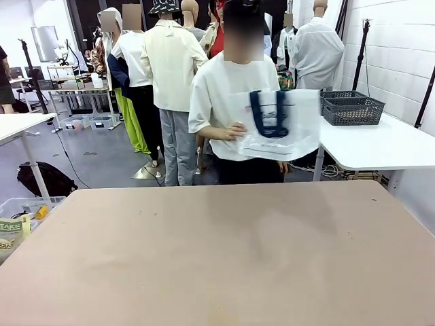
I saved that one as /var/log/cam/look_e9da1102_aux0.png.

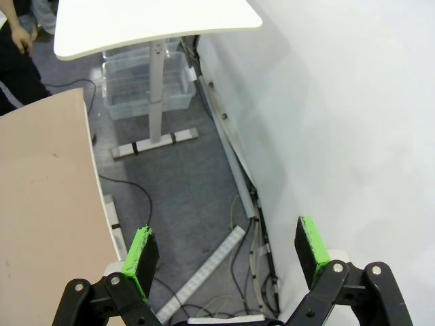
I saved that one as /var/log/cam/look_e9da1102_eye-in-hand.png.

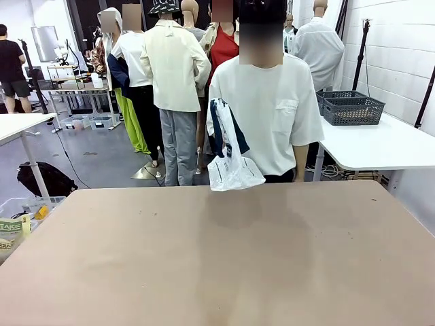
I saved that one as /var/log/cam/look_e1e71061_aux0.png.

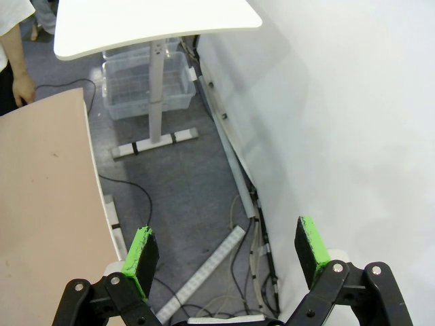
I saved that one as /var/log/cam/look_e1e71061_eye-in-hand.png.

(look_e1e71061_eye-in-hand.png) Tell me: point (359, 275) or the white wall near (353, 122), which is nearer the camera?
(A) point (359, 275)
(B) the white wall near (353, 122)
A

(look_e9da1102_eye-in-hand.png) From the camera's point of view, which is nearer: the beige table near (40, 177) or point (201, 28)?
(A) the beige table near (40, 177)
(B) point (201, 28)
A

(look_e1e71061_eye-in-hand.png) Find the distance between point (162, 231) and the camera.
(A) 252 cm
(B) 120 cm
B

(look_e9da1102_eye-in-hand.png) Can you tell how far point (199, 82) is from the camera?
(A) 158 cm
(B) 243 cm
A

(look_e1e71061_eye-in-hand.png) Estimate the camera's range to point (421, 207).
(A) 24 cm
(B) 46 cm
B

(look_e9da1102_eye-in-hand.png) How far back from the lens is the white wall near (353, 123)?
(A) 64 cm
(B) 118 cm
A

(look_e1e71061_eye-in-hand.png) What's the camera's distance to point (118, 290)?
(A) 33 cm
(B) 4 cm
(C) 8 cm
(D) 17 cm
C

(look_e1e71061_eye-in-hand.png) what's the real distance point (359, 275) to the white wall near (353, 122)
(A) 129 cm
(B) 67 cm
B

